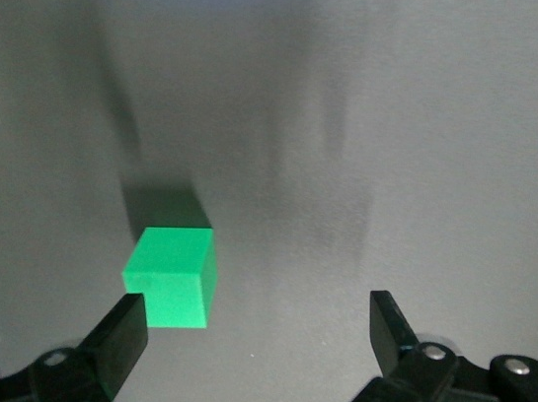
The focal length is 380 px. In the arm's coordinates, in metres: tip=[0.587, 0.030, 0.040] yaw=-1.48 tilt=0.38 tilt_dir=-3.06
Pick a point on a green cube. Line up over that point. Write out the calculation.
Green cube: pixel (172, 266)
Where the gripper would land: (263, 251)
Gap right in the image ≈ -0.040 m
Gap up in the image ≈ 0.014 m (measured parallel to the ground, though from here the point appears below the landing spot)
Image right, in the arm's axes = (cos(yaw), sin(yaw)) = (cos(-1.48), sin(-1.48)) = (0.091, -0.996)
Image up, in the arm's axes = (-sin(yaw), cos(yaw)) = (0.996, 0.091)
Move = gap right × image right + gap up × image up = -0.040 × (0.091, -0.996) + 0.014 × (0.996, 0.091) = (0.010, 0.041) m
Goal = tip + move = (0.587, 0.030) + (0.010, 0.041) = (0.597, 0.071) m
Length of the move = √(0.010² + 0.041²) = 0.042 m
Lined up to begin with (within 0.02 m)? 0.042 ≥ 0.02, so no
